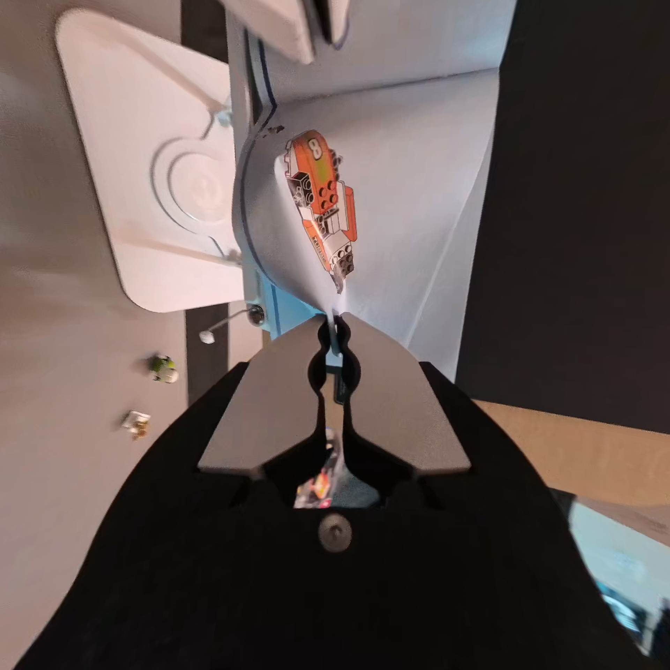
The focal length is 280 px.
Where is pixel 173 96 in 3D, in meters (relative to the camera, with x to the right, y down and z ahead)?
(-0.144, -0.213, 0.251)

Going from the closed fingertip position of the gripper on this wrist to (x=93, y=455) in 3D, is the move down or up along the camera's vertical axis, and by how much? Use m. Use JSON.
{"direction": "down", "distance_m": 0.123}

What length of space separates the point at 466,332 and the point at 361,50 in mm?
126

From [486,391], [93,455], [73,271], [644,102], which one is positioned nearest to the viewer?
[644,102]

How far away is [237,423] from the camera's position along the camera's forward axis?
74mm

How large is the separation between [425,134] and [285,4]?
61 mm

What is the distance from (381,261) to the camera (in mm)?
126

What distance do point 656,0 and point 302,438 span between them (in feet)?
0.55

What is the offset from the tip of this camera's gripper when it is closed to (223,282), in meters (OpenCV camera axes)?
(-0.125, -0.051, 0.169)

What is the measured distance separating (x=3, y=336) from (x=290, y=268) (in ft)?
0.84

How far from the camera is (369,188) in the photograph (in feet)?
0.38

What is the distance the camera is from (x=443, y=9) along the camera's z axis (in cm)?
10.1

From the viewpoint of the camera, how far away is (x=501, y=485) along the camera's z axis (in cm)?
6.1

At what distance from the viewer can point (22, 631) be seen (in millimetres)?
259

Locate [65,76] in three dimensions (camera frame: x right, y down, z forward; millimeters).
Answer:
(-199, -191, 208)

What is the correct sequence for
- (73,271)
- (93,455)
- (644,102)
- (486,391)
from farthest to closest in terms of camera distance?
(93,455) → (73,271) → (486,391) → (644,102)

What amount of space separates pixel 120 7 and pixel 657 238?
1.242 feet

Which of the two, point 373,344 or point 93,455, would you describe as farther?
point 93,455

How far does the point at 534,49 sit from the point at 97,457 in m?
0.41

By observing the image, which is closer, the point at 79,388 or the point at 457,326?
the point at 457,326

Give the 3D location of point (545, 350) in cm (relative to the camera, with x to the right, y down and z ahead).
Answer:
(9.3, 0.7, 12.4)

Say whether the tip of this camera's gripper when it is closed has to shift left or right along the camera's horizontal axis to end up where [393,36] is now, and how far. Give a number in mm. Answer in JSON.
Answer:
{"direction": "right", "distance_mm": 23}

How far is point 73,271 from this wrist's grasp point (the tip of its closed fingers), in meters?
0.24

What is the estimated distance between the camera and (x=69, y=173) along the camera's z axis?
0.22m

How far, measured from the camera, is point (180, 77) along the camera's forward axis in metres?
0.25

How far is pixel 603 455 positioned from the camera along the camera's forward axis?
127mm

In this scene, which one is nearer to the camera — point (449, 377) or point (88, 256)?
point (449, 377)
